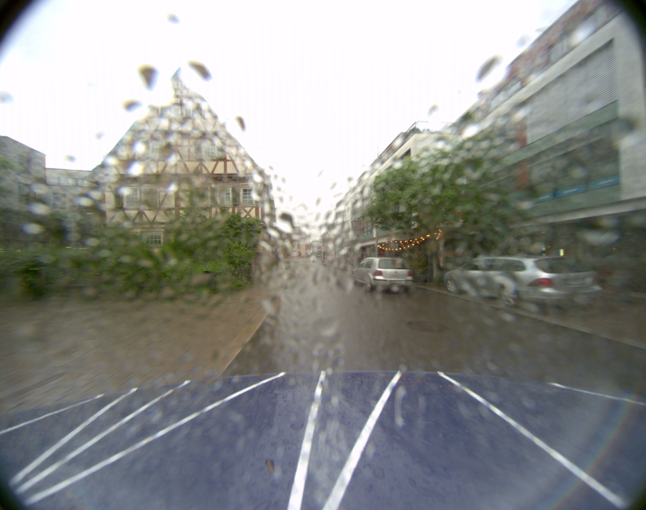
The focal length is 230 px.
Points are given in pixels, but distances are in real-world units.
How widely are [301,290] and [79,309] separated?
747cm

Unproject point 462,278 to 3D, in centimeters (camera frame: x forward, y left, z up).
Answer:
(832, -506, -75)

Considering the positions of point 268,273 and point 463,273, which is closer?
point 463,273

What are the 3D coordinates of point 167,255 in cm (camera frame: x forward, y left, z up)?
(1459, 1010, 12)

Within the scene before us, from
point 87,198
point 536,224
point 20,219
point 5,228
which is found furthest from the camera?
point 87,198

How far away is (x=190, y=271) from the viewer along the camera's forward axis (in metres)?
9.93

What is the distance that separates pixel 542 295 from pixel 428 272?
20.6 ft

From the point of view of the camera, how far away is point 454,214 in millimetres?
8548

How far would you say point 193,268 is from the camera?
10739 mm

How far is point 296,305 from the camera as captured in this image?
25.1 ft

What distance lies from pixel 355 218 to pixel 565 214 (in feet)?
65.1

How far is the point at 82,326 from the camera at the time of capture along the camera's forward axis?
5.38m

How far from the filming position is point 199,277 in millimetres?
9073

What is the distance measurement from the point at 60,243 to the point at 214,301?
30.8 meters

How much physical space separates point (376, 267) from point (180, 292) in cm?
814

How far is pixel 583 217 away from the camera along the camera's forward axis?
913 centimetres

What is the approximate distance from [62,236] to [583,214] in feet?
129

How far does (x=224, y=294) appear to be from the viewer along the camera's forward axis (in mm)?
8865

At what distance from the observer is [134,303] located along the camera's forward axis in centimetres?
794

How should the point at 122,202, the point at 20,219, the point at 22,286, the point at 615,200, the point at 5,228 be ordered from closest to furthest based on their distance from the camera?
the point at 615,200, the point at 22,286, the point at 122,202, the point at 5,228, the point at 20,219

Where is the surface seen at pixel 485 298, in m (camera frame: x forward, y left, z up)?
(7.29, -5.19, -1.32)

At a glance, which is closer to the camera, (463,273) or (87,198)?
(463,273)

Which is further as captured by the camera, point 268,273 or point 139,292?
point 268,273
